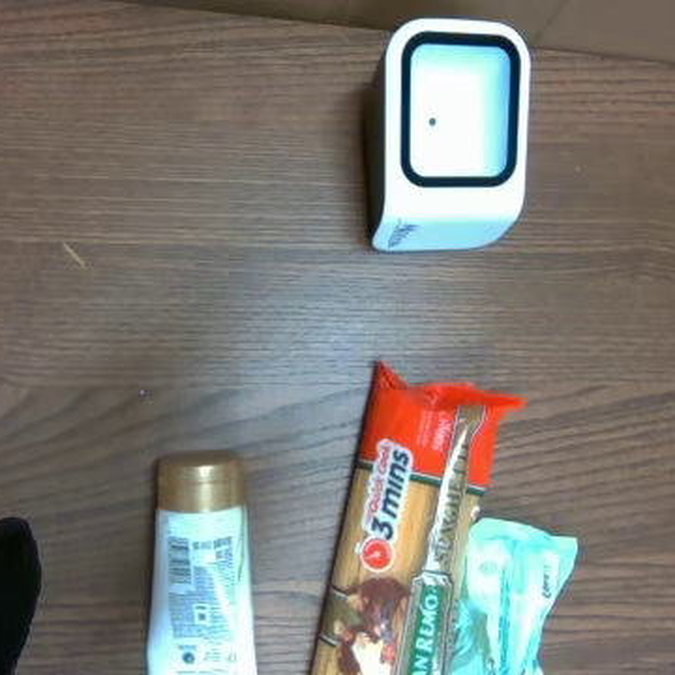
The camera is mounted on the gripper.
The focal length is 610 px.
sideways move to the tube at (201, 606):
8.1 cm to the left
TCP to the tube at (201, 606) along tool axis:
16.2 cm
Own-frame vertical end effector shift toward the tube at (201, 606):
down
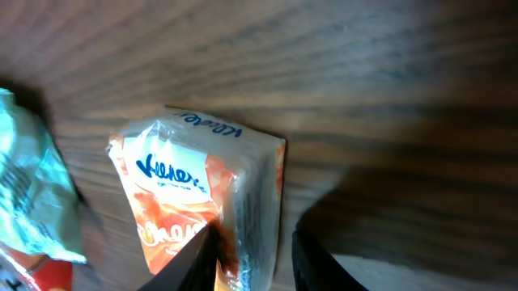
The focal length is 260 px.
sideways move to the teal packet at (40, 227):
14.2 cm to the left
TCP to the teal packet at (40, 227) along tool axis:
6.0 cm
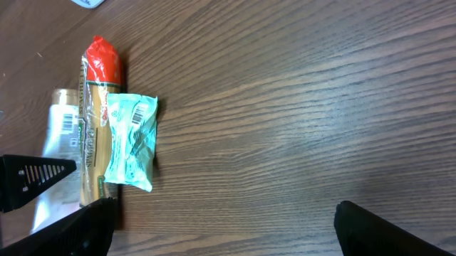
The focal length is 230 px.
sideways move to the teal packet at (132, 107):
12.4 cm to the left
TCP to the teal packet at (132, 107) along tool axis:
21.1 cm
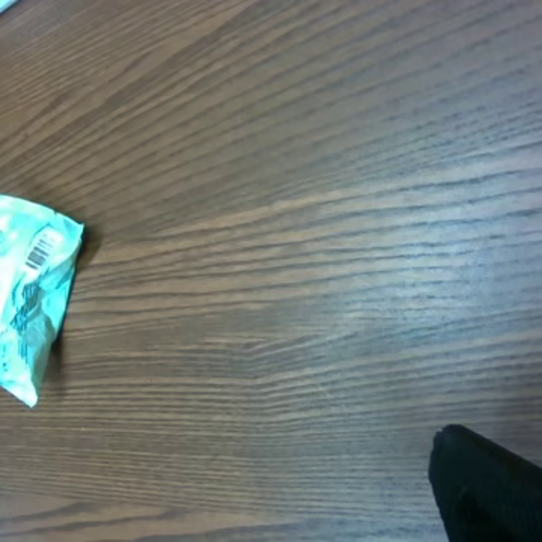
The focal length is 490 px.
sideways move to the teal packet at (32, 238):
11.1 cm to the left
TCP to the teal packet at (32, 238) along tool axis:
22.4 cm
